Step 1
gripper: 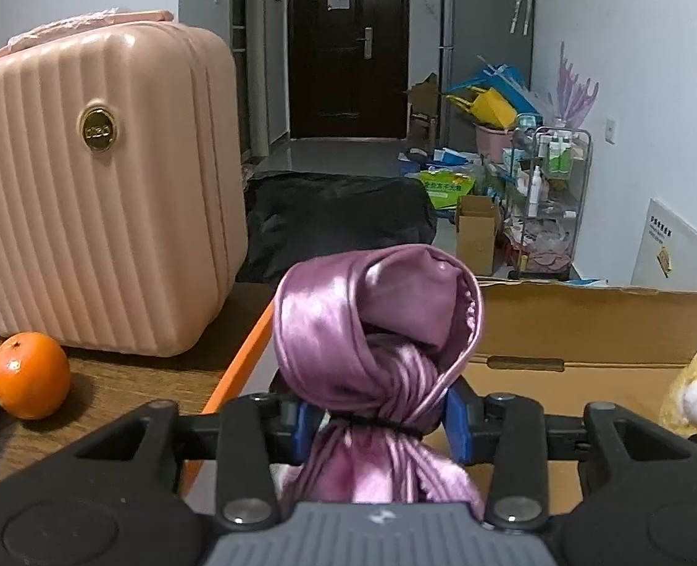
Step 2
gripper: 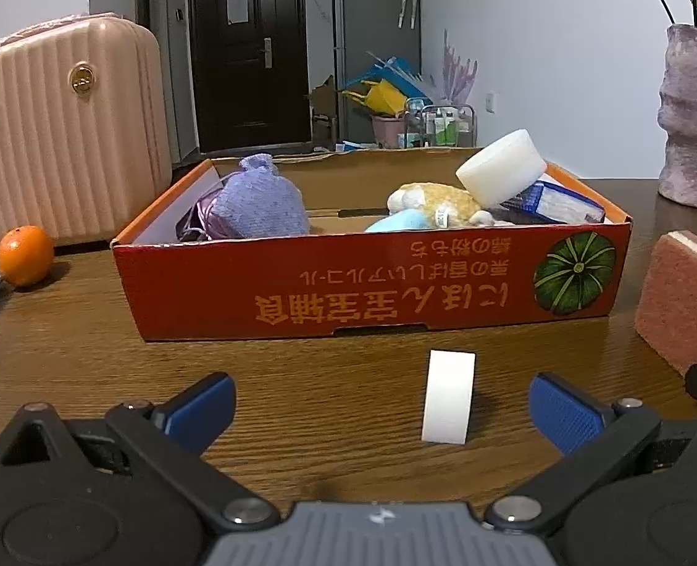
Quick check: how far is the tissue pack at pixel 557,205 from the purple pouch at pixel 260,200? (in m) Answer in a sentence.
They're about 0.19 metres apart.

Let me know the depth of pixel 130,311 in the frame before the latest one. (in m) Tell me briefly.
Estimated at 0.29 metres.

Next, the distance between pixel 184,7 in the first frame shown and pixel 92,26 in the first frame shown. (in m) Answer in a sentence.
It's about 2.38 metres.

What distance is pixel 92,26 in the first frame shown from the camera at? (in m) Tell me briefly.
0.26 metres or so.

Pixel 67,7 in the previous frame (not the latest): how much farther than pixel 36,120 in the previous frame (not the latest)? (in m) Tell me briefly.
1.78 metres more distance.

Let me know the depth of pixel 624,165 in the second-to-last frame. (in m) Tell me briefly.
About 1.35 metres from the camera.

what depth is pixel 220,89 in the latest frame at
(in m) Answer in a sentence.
I'd estimate 4.29 metres.

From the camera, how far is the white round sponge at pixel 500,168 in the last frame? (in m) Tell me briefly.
0.29 metres or so.

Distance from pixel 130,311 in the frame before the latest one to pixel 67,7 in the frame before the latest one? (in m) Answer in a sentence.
It's about 2.84 metres.

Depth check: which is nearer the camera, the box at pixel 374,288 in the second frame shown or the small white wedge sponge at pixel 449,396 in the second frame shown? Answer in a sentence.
The small white wedge sponge is closer.

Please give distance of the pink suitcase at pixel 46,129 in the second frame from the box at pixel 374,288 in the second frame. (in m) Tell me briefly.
Roughly 0.37 metres in a straight line.

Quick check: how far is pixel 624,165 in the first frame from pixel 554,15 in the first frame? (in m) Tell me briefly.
Roughly 1.16 metres in a straight line.

